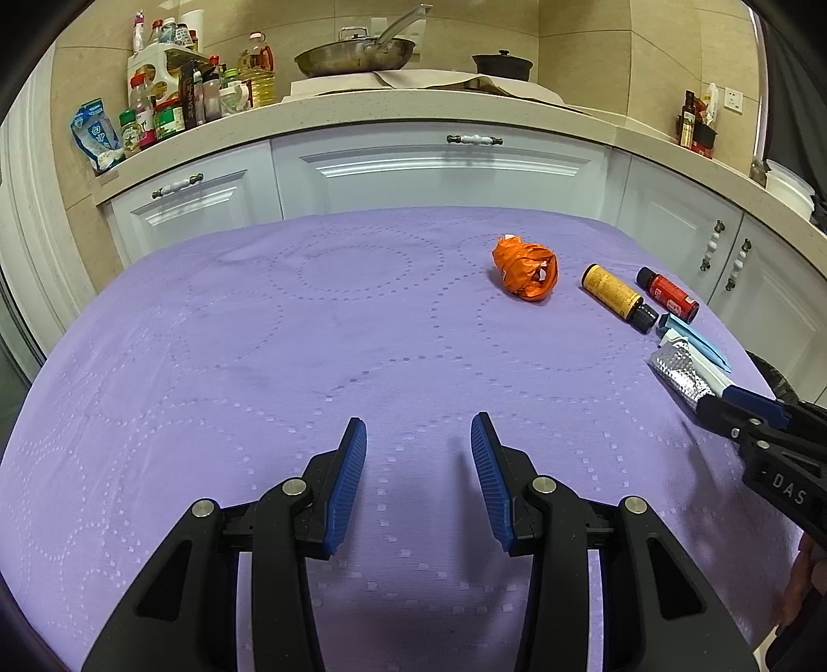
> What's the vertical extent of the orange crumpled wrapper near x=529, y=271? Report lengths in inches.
Around 1.4 inches
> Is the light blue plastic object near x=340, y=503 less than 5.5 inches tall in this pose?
Yes
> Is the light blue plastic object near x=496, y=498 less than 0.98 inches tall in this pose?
No
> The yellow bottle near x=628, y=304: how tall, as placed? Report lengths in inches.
Around 1.0 inches
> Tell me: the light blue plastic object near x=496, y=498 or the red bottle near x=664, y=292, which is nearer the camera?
The light blue plastic object
